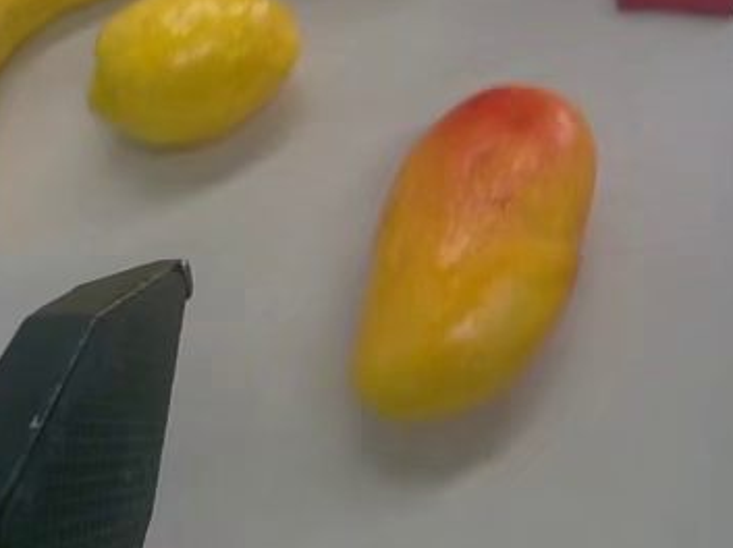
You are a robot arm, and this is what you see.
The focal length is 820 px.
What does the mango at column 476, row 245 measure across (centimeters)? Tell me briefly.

The mango at column 476, row 245: about 5.7 centimetres.

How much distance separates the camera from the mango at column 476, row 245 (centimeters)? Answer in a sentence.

The mango at column 476, row 245 sits about 21.5 centimetres away.

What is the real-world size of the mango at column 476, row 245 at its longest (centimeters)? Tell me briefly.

9.9 centimetres.

